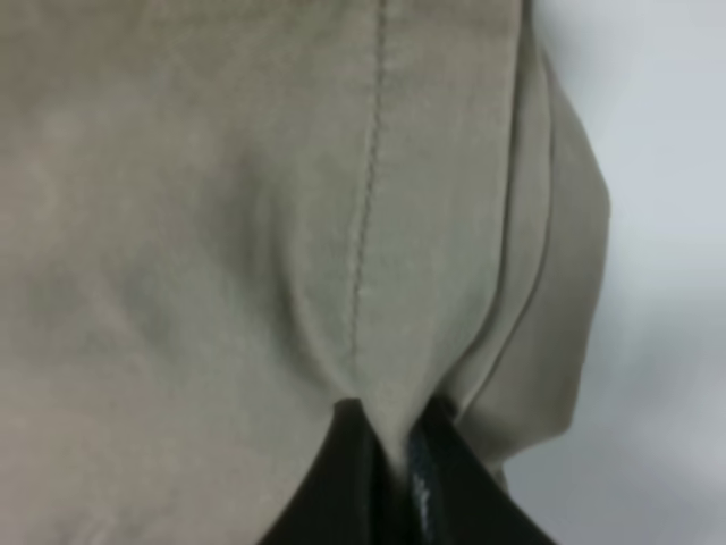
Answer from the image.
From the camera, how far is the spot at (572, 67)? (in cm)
20.9
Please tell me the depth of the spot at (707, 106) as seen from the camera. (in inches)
8.6
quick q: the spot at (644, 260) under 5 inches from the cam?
No
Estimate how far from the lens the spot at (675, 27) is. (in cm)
21.0
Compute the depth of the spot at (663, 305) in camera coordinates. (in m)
0.234
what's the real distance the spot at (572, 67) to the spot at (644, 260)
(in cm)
6.8
